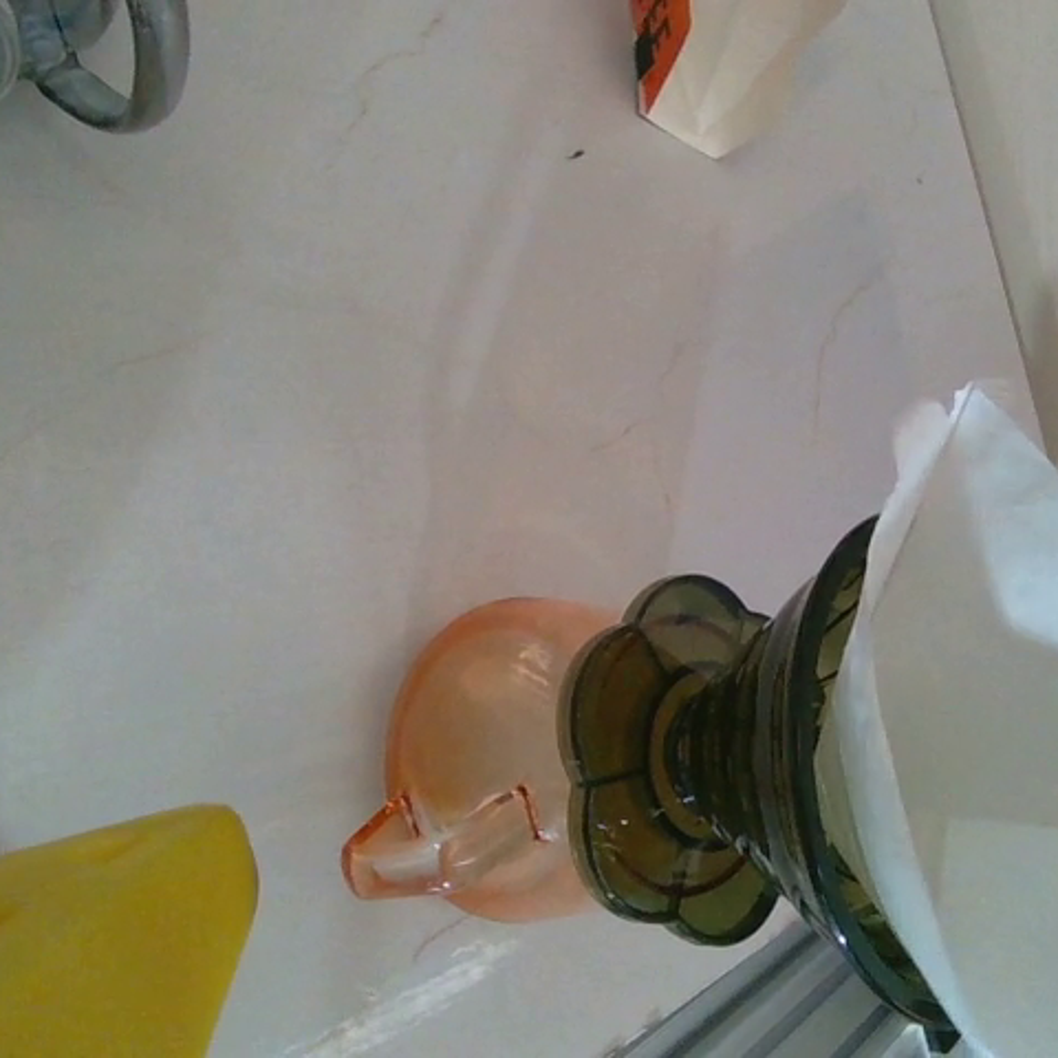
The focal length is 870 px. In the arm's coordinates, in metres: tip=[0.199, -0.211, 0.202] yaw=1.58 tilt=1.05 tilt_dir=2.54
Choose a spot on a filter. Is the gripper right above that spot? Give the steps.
Filter: pixel (1012, 662)
Where the gripper would land: (163, 841)
Gap right in the image ≈ 0.078 m
Gap up in the image ≈ 0.029 m
Image right, in the arm's axes = (cos(yaw), sin(yaw)) = (cos(1.58), sin(1.58)) = (-0.009, 1.000)
Image up, in the arm's axes = (-sin(yaw), cos(yaw)) = (-1.000, -0.009)
Move = gap right × image right + gap up × image up = 0.078 × (-0.009, 1.000) + 0.029 × (-1.000, -0.009) = (-0.030, 0.078) m
Goal = tip + move = (0.199, -0.211) + (-0.030, 0.078) = (0.169, -0.133) m
Distance to move = √((-0.030)² + 0.078²) = 0.084 m
Lined up (within 0.02 m)? 0.084 ≥ 0.02, so no
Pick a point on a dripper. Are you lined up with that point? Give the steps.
Dripper: pixel (704, 750)
Where the gripper would land: (163, 841)
Gap right in the image ≈ 0.083 m
Gap up in the image ≈ 0.020 m
Image right, in the arm's axes = (cos(yaw), sin(yaw)) = (cos(1.58), sin(1.58)) = (-0.009, 1.000)
Image up, in the arm's axes = (-sin(yaw), cos(yaw)) = (-1.000, -0.009)
Move = gap right × image right + gap up × image up = 0.083 × (-0.009, 1.000) + 0.020 × (-1.000, -0.009) = (-0.021, 0.083) m
Goal = tip + move = (0.199, -0.211) + (-0.021, 0.083) = (0.178, -0.128) m
Distance to move = √((-0.021)² + 0.083²) = 0.086 m
Lined up (within 0.02 m)? 0.086 ≥ 0.02, so no
